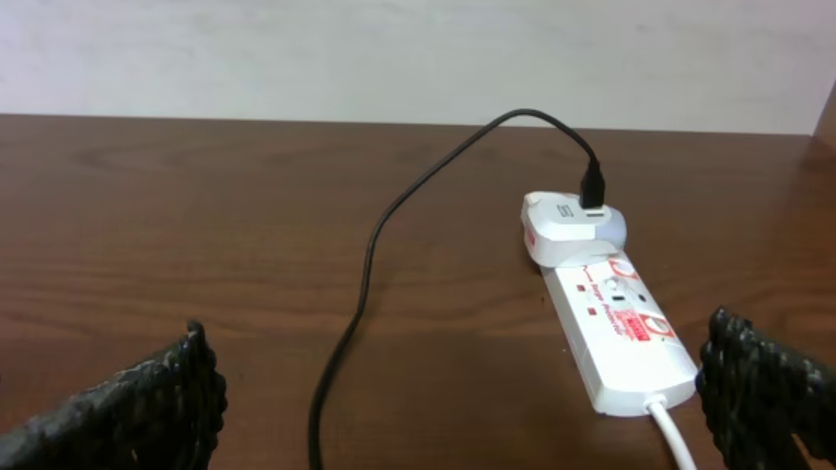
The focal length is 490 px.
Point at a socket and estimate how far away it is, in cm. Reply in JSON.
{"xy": [612, 320], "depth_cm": 31.0}
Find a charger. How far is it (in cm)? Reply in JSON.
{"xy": [561, 225], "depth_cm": 34.3}
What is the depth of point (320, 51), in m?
0.568
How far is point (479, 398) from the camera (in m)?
0.284
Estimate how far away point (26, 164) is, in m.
0.478
